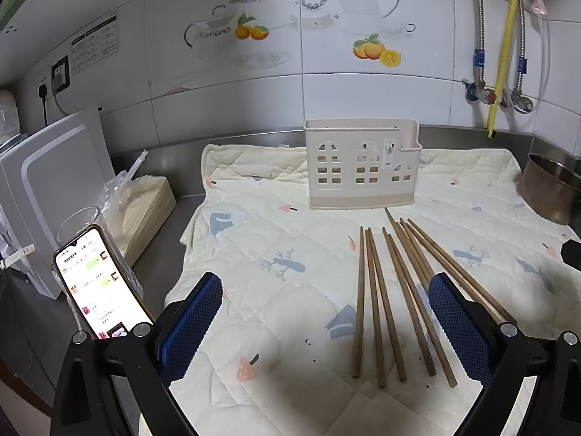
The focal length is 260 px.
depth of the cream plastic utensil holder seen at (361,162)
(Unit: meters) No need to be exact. 0.40
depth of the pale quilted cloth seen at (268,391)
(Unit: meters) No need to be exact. 0.18
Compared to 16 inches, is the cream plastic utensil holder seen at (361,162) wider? no
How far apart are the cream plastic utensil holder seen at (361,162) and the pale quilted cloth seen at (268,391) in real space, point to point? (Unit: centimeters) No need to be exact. 34
